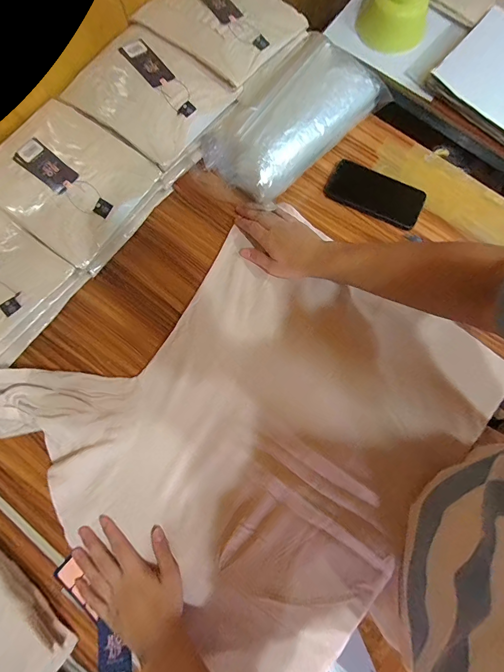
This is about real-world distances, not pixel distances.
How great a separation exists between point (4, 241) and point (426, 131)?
79.6cm

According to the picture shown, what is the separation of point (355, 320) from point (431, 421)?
0.195m

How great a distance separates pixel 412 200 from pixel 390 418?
38.0cm

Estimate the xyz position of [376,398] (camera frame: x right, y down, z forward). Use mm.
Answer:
(194, 97, 490)

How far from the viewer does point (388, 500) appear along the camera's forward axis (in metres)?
0.473

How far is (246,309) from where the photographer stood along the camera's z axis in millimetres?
530

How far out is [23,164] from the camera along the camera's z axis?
0.505 m

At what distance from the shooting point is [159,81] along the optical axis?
0.528 meters

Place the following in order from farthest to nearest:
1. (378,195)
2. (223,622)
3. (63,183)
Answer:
(378,195) > (63,183) > (223,622)

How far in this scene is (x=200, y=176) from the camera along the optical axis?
22.85 inches

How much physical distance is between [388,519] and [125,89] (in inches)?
31.51

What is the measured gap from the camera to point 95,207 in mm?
495

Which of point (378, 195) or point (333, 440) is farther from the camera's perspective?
point (378, 195)

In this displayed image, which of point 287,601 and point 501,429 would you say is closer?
point 287,601

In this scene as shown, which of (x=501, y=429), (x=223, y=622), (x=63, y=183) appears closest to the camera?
(x=223, y=622)

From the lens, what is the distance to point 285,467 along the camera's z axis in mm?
481

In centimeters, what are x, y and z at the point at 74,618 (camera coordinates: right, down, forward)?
(-25.5, 40.6, 45.1)

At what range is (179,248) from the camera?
556 millimetres

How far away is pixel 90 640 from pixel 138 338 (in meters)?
0.439

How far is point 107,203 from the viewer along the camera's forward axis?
50.2 cm

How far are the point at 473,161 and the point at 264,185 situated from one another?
0.454 metres

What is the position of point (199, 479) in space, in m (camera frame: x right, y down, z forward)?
(-0.081, 0.222, 0.486)

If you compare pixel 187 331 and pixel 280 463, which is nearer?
pixel 280 463
